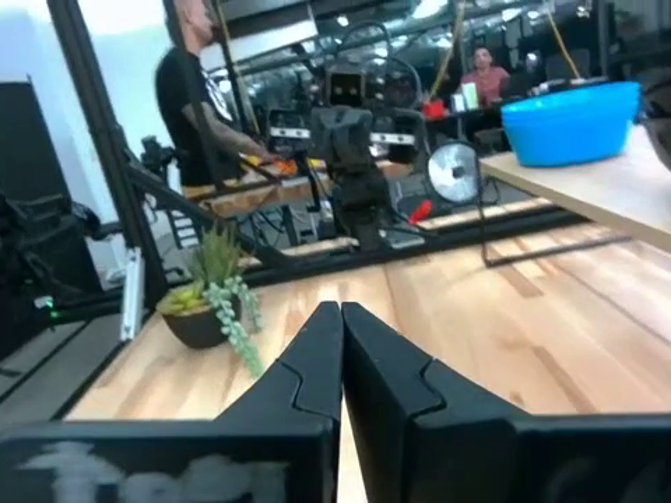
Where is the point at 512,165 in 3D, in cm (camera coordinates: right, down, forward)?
(19.0, -9.3, 50.3)

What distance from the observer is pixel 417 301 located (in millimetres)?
578

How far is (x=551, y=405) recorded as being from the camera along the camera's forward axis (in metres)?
0.358

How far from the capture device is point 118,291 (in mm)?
813

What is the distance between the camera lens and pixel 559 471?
38mm

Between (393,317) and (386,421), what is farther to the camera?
(393,317)

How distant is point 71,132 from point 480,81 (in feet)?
11.375

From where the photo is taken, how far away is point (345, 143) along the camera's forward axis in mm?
504

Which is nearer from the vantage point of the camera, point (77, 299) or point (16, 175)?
point (77, 299)

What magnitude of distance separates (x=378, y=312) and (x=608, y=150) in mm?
296

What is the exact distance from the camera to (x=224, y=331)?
53.2 centimetres

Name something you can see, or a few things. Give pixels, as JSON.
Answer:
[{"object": "person", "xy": [171, 85]}]

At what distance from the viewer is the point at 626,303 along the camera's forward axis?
1.553ft

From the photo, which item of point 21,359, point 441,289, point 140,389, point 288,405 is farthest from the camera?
point 21,359

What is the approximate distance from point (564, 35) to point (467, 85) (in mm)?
915

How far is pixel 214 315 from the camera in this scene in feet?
1.772

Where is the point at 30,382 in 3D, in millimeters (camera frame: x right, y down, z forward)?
(-1842, 789, 2600)

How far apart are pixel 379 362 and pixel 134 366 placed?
0.565m
